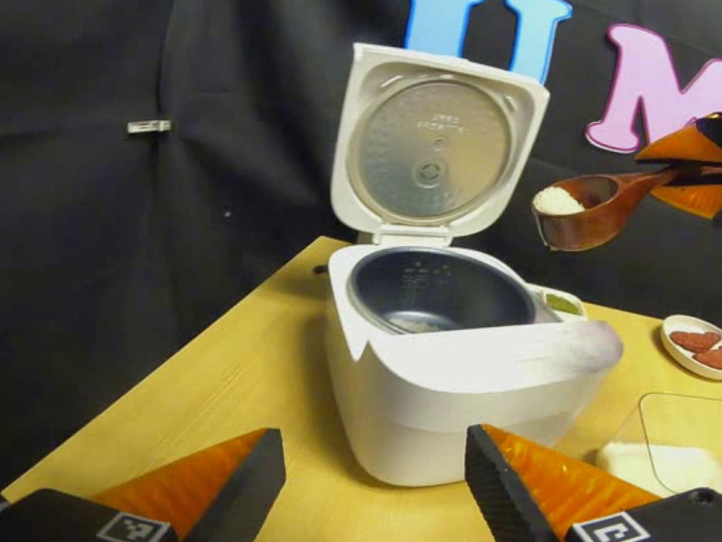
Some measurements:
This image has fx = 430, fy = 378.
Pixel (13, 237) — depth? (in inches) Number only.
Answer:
21.9
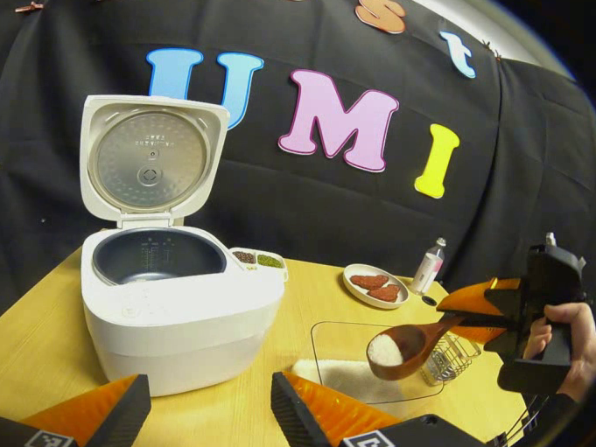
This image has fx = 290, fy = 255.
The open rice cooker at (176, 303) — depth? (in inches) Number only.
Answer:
9.4
